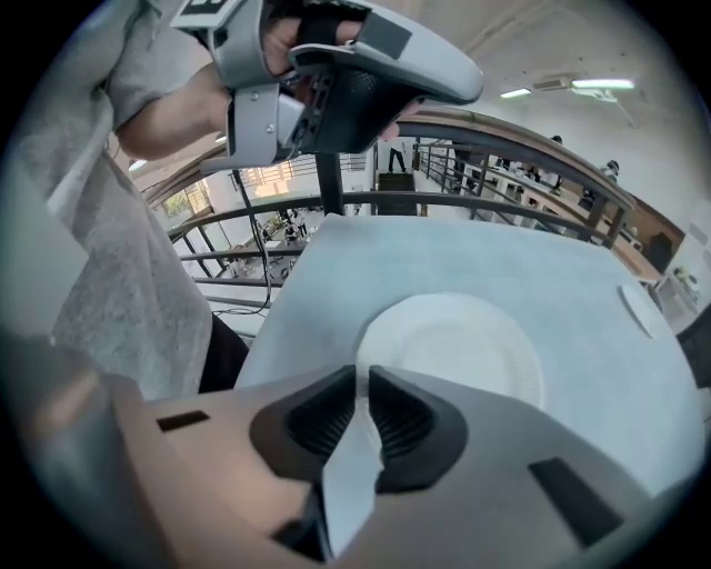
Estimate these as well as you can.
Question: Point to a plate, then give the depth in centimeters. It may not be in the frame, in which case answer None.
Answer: (468, 345), 13.3cm

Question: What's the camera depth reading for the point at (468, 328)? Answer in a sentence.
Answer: I'd estimate 14.0cm.

